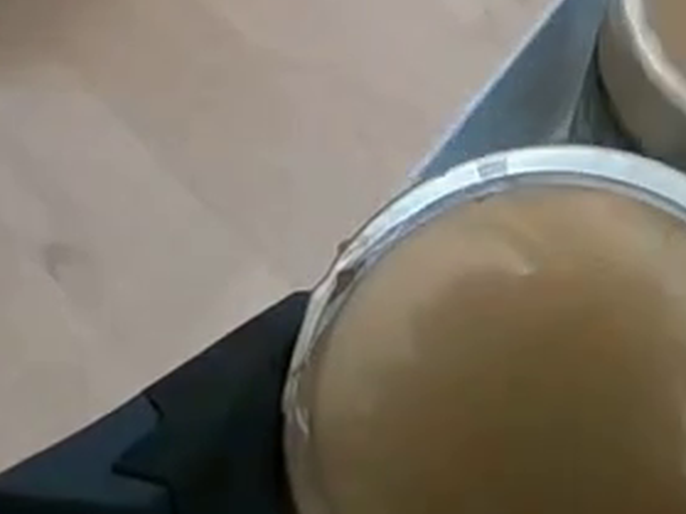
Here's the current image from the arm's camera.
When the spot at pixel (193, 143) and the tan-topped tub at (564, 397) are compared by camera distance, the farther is the spot at pixel (193, 143).
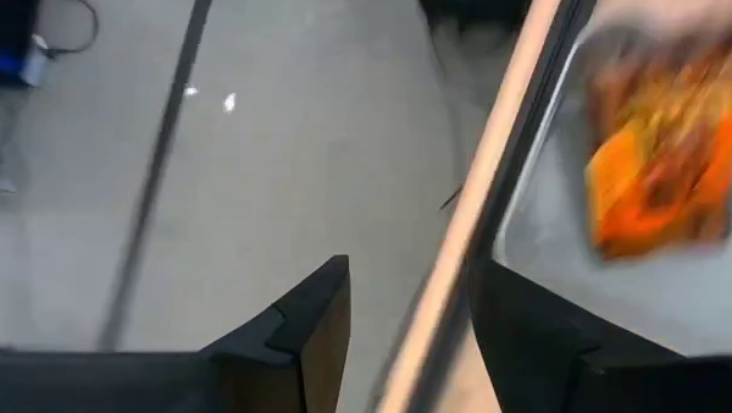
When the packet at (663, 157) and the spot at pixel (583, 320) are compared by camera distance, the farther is the packet at (663, 157).
